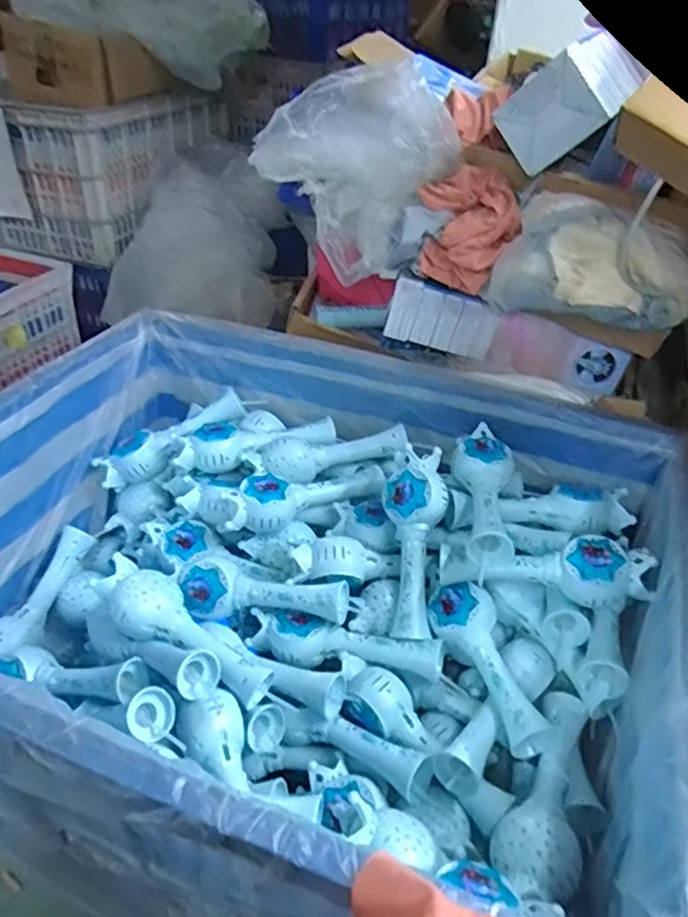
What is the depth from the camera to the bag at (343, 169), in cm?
84.3
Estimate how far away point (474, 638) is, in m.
0.686
